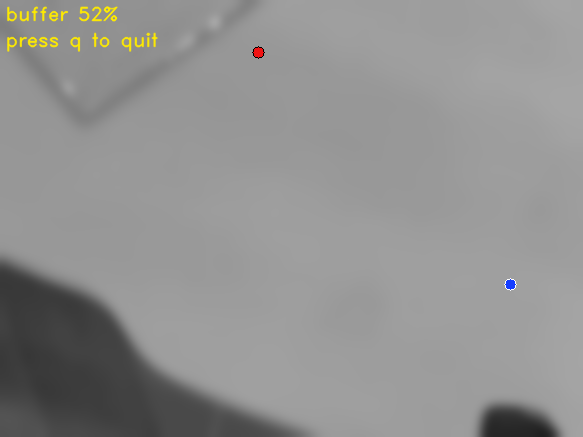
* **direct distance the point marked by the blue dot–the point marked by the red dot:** 180 millimeters
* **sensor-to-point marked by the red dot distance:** 502 millimeters
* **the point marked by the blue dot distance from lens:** 467 millimeters
